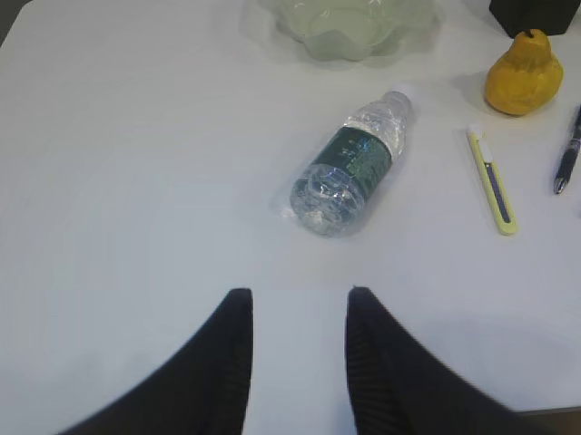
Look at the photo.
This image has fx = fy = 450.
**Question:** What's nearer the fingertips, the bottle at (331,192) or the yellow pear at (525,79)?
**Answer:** bottle

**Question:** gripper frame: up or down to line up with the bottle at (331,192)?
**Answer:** down

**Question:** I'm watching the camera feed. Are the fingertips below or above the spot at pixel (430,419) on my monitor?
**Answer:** above

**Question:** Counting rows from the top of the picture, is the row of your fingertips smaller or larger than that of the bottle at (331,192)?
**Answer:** larger

